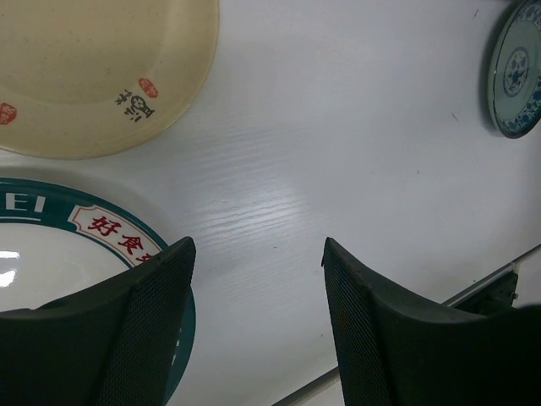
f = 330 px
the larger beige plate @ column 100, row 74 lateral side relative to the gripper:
left
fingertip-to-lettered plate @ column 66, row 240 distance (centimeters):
11.2
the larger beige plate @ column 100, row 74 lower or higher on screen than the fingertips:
higher
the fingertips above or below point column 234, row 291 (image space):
above
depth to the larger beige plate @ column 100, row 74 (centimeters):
17.0
